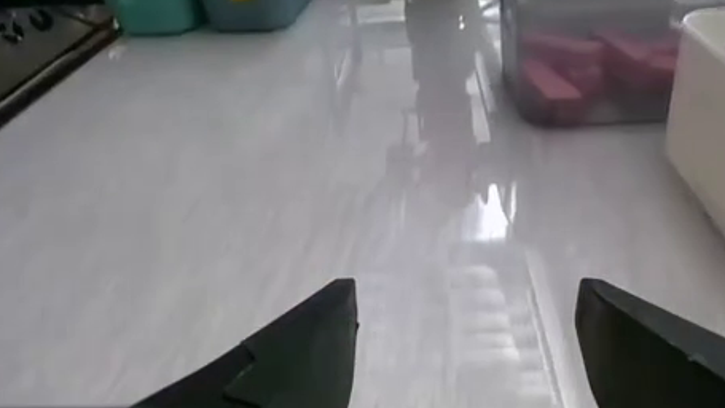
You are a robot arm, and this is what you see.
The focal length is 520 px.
How much should the end effector move right or left, up or down, and forward or back to get to the trays seen at (587, 67)? In mm, please. Number only. Positive means left and down and forward.
Answer: (-115, -27, 283)
